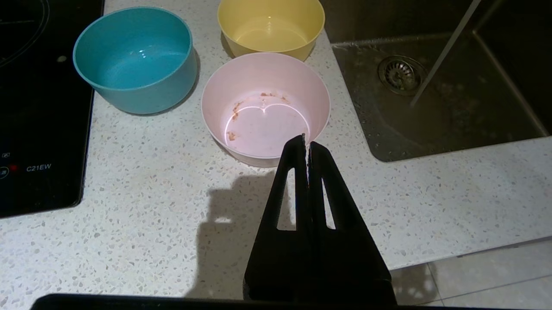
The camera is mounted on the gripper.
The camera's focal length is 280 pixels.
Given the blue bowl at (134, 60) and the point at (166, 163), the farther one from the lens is the blue bowl at (134, 60).
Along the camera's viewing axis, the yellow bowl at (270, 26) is 36.6 cm out.
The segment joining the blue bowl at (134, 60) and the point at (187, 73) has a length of 10.1 cm.
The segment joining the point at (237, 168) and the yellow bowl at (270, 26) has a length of 20.2 cm.
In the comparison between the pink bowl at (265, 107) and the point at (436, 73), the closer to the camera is the pink bowl at (265, 107).
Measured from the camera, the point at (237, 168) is 28.6 cm away.
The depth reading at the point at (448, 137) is 58.9 cm.
